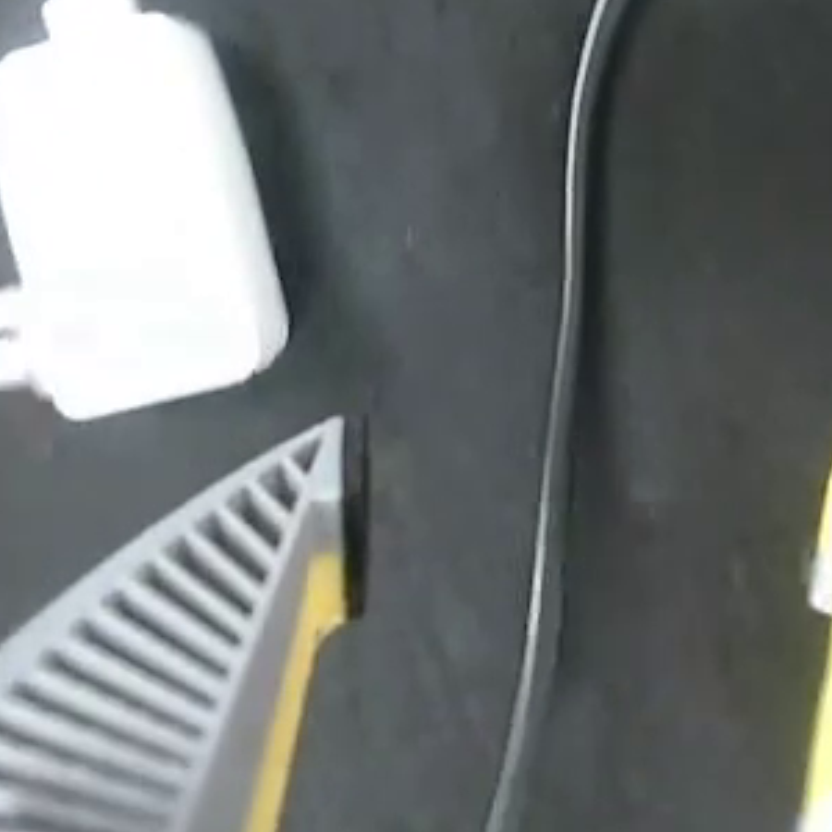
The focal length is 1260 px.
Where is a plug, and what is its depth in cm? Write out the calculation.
Position in the image: (148, 300)
Opposite edges: (122, 409), (147, 11)
Apparent span = sqrt((147 - 122)^2 + (409 - 11)^2) = 399 px
Real span ≈ 5.2 cm
Depth = focal length * real span / apparent span = 1260 * 5.2 / 399 = 16.4 cm
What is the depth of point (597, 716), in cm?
18.0
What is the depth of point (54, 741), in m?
0.086
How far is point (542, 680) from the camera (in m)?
0.180
